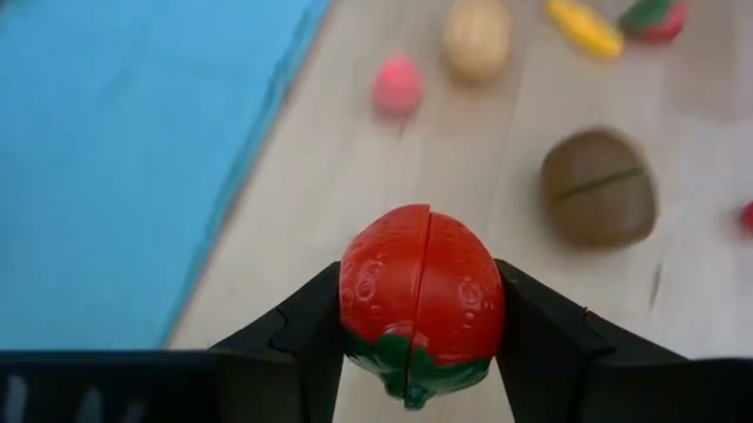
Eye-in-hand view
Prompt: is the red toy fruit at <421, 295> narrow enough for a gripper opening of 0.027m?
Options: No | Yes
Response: No

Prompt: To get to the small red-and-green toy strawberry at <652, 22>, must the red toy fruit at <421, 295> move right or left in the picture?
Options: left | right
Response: right

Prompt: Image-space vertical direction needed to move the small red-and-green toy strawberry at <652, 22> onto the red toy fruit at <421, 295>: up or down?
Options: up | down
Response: down

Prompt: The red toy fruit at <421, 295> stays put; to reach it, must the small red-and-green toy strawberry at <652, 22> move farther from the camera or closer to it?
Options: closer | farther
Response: closer

